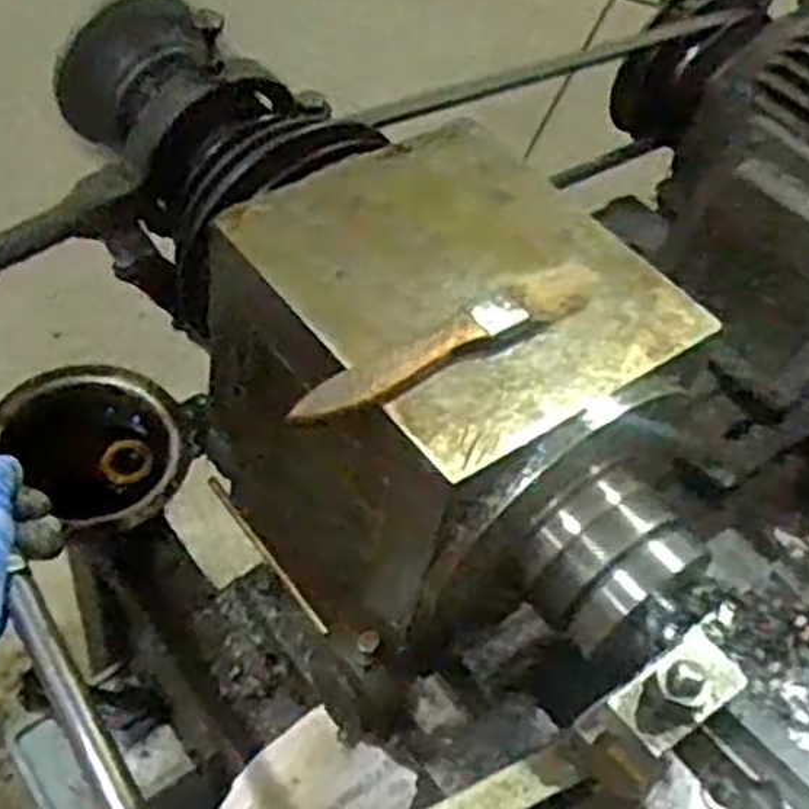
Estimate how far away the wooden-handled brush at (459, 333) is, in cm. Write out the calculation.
Opposite edges: (291, 422), (593, 272)
Actual size across the view ≈ 13.8 cm
Size in the image = √((593 − 291)² + (422 − 272)²) = 337 px
Focal length ≈ 1020 px
Distance = focal length × actual size / size in the image = 1020 × 13.8 / 337 = 41.8 cm
